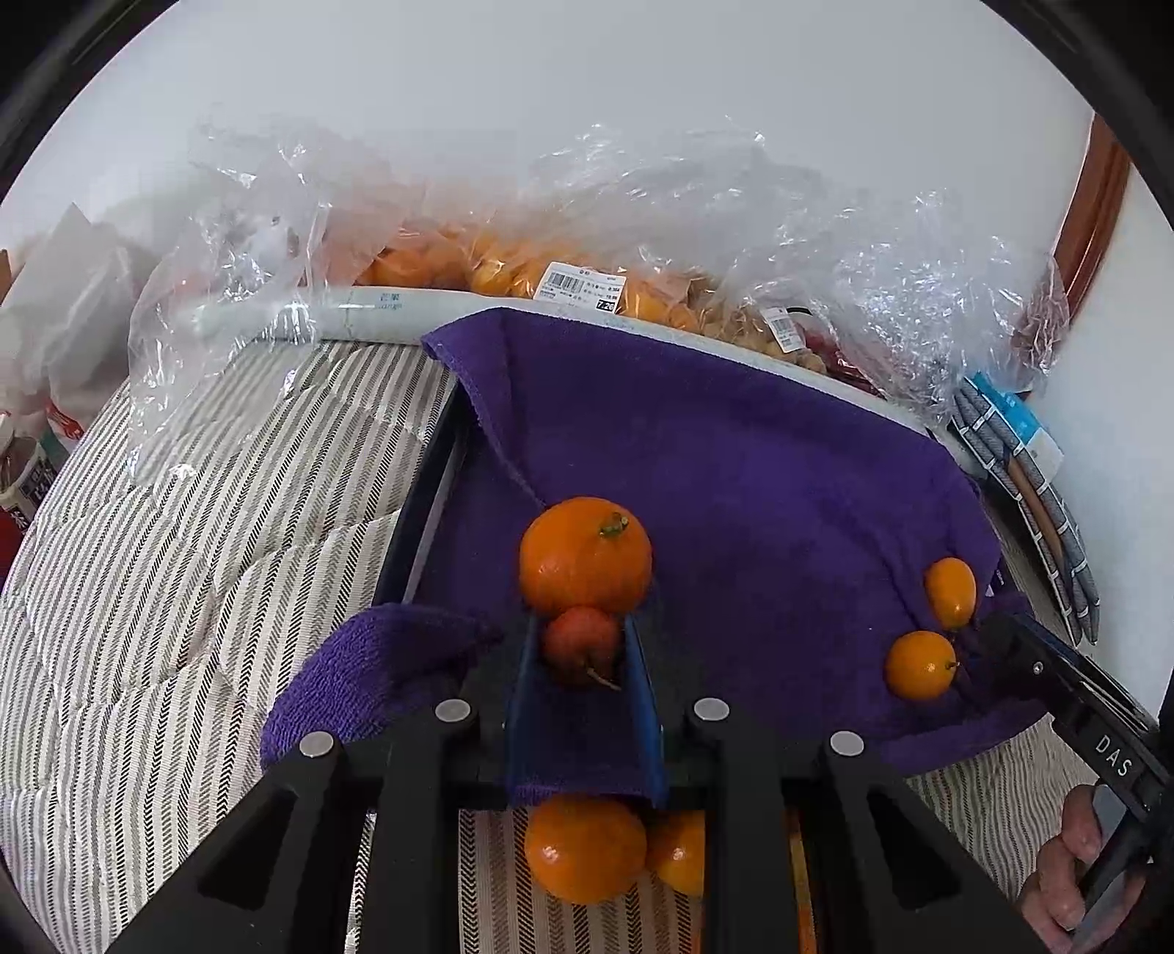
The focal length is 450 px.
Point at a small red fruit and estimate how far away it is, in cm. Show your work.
Pixel: (579, 643)
Edges: (574, 684), (587, 608)
Span in the image = √((587 − 574)² + (684 − 608)²) = 77 px
Physical span ≈ 2.1 cm
Depth = focal length × physical span / span in the image = 450 × 2.1 / 77 = 12.3 cm
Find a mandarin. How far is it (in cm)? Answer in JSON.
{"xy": [585, 555], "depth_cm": 12.9}
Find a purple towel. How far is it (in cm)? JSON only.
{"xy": [734, 470], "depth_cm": 21.9}
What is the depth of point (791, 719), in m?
0.14
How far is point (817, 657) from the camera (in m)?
0.16
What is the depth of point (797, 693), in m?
0.15
